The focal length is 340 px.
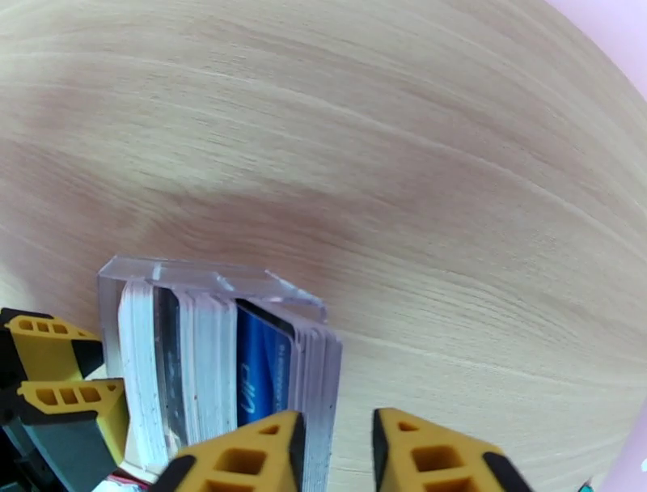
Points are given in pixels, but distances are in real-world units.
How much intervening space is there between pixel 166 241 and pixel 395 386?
6.05 inches

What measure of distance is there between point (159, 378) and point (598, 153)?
1.085ft

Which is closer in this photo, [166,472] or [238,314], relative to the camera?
[166,472]

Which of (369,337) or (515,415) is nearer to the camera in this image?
(369,337)

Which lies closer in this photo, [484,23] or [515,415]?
[484,23]

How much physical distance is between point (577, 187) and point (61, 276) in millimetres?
361

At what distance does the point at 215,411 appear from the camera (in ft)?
0.364

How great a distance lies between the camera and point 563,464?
0.229 meters

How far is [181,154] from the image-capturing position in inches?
6.41

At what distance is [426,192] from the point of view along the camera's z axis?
0.603 ft

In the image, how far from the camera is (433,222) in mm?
186

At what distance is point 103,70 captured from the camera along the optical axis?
0.149 meters

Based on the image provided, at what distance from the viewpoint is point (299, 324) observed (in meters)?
0.106

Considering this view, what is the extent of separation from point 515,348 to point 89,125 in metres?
0.311

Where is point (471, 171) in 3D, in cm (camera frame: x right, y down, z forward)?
(8.2, -5.0, 18.7)

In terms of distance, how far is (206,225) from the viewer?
16.8 centimetres

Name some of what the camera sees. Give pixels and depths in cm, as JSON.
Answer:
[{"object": "blue card", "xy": [263, 372], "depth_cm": 10.9}]

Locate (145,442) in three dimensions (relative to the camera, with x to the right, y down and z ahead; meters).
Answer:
(-0.084, 0.083, 0.114)
